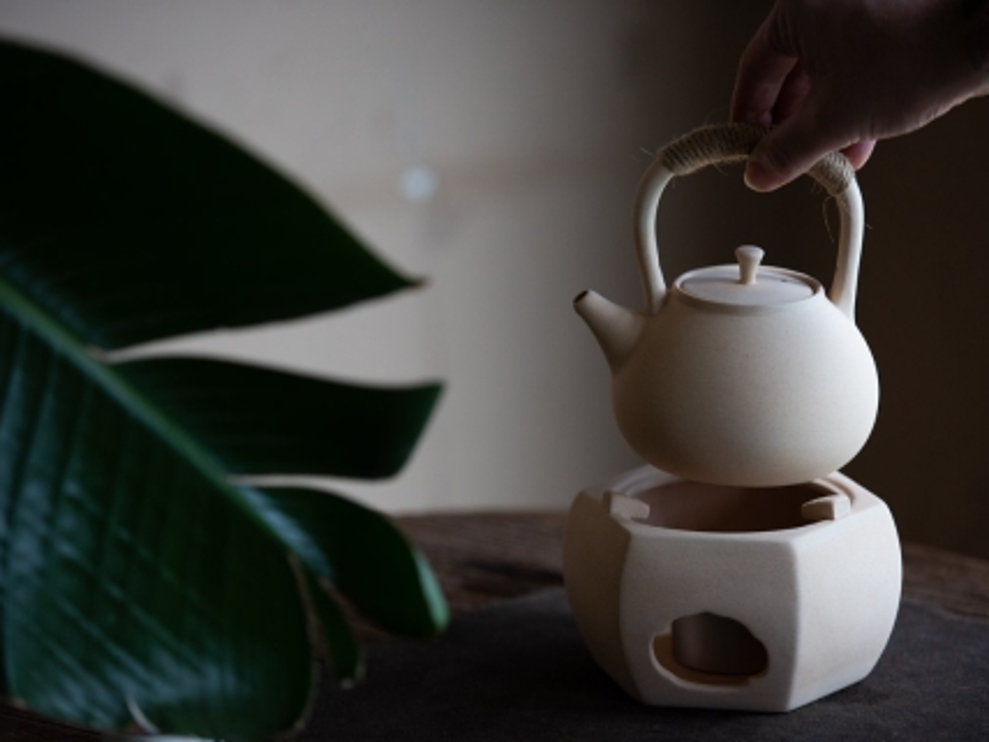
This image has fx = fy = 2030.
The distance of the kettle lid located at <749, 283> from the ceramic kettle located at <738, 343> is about 5.3cm.
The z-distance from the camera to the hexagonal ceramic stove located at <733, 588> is 103.5cm.
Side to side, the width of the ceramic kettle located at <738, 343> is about 12.4cm.
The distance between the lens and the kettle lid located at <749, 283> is 106.5cm.
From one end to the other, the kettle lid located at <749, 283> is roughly 7.5cm.
